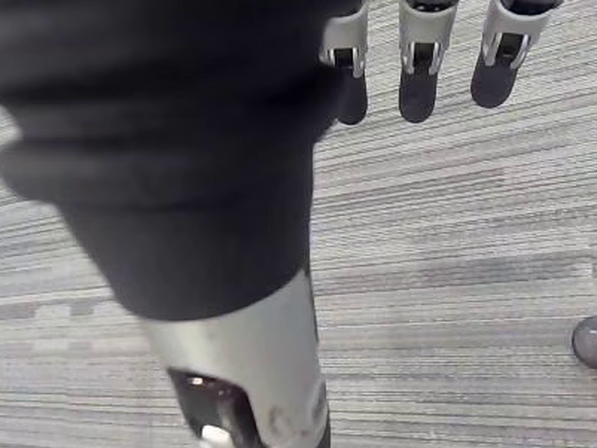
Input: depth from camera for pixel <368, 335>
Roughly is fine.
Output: Roughly 61 cm.
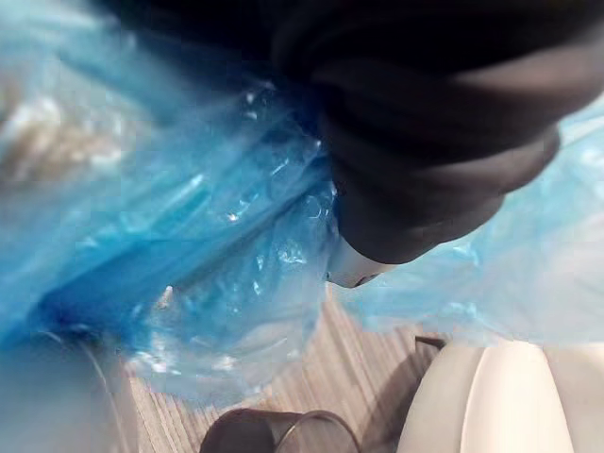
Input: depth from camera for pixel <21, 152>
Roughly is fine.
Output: Roughly 8 cm.
